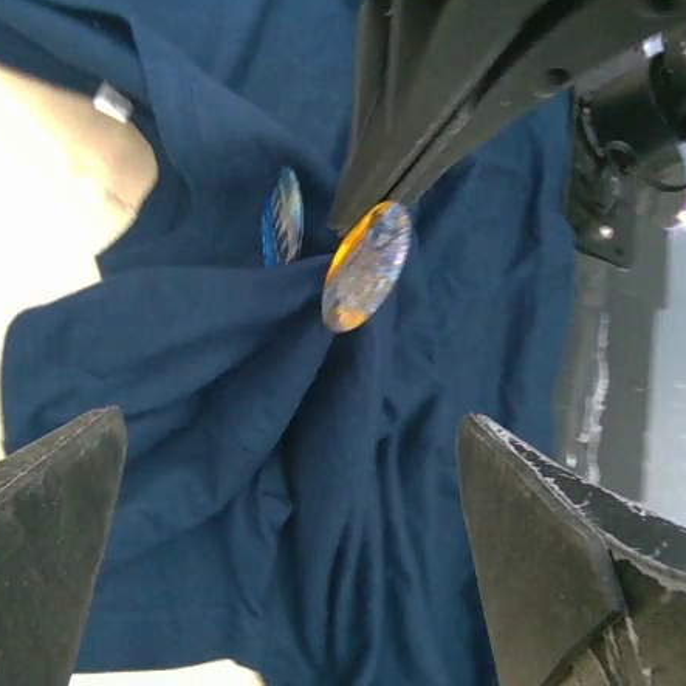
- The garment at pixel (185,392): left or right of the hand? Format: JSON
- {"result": "left"}
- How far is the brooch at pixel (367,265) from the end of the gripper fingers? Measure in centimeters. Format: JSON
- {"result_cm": 7.5}
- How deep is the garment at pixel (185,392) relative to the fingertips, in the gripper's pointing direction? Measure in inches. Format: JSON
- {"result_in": 3.0}
